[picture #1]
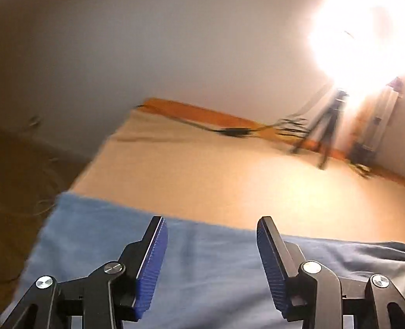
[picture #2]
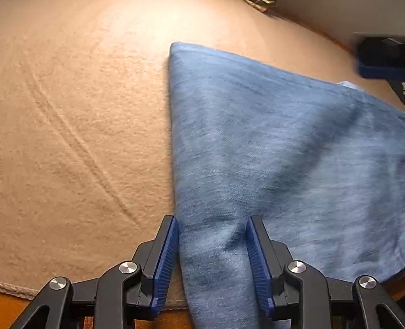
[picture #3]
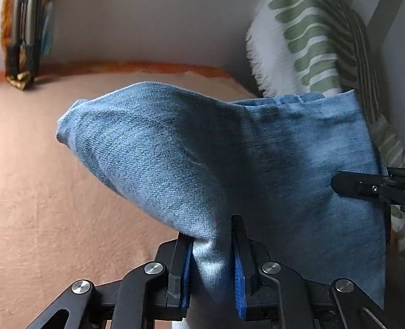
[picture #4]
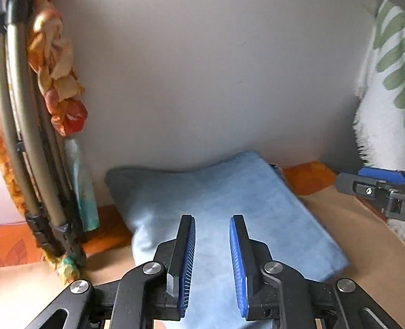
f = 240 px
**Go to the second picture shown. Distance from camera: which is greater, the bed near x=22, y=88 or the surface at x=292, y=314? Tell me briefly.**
Probably the bed near x=22, y=88.

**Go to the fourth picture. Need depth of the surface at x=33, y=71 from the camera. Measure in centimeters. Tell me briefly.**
Around 15.9 cm.

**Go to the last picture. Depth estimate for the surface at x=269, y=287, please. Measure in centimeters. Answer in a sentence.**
I'd estimate 7.1 cm.

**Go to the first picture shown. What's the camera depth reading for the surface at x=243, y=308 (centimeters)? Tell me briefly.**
Close to 24.3 cm.

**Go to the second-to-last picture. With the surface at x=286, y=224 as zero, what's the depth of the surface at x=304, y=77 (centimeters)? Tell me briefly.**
Something like 36.5 cm.

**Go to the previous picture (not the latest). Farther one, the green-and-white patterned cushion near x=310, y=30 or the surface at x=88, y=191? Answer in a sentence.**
The green-and-white patterned cushion near x=310, y=30 is the farther one.

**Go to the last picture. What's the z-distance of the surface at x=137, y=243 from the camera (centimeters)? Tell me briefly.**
Depth: 26.1 cm.

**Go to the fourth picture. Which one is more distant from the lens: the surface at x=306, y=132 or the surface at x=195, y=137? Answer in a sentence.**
The surface at x=306, y=132 is farther.

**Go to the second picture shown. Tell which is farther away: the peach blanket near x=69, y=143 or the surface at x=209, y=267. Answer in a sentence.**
The peach blanket near x=69, y=143 is farther.

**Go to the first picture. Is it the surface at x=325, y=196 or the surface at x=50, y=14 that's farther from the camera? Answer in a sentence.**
The surface at x=50, y=14 is deeper.

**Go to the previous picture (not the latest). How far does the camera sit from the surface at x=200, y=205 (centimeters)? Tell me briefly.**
Roughly 9.4 cm from the viewpoint.

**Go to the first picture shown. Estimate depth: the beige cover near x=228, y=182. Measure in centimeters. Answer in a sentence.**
I'd estimate 42.2 cm.

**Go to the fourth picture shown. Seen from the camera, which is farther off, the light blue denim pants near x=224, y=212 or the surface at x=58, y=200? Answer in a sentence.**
The light blue denim pants near x=224, y=212 lie farther out.

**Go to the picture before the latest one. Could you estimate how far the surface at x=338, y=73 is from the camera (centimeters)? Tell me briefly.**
Roughly 48.7 cm from the viewpoint.

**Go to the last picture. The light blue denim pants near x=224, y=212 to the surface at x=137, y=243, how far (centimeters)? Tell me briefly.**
About 12.0 cm, straight-line.

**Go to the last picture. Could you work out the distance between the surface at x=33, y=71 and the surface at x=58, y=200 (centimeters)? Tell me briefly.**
Best guess: 12.5 cm.

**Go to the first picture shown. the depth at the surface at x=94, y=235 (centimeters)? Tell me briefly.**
Looks like 27.8 cm.

